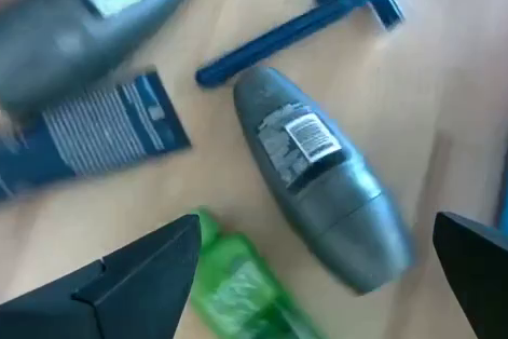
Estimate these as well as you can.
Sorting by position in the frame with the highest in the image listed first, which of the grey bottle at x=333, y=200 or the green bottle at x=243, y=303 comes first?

the grey bottle

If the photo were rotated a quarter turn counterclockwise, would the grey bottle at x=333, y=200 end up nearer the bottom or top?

top

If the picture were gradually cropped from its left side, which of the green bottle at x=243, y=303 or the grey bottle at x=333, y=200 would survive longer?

the grey bottle

